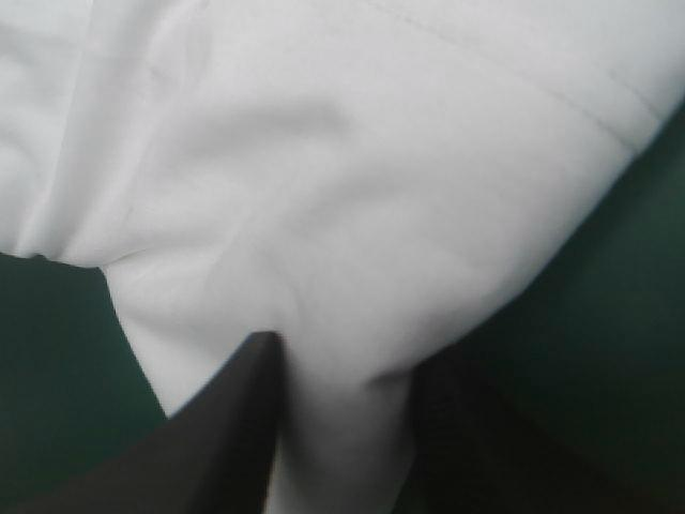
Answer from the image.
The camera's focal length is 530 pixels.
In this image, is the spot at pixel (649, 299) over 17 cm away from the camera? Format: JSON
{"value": false}
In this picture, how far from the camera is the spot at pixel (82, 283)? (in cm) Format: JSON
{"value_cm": 19.7}
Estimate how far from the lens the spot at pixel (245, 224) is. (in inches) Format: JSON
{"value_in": 5.4}
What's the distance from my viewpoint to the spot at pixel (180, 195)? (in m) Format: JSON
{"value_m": 0.151}
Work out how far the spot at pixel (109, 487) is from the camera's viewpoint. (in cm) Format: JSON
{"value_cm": 6.5}
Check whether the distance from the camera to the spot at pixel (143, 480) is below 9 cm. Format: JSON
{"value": true}
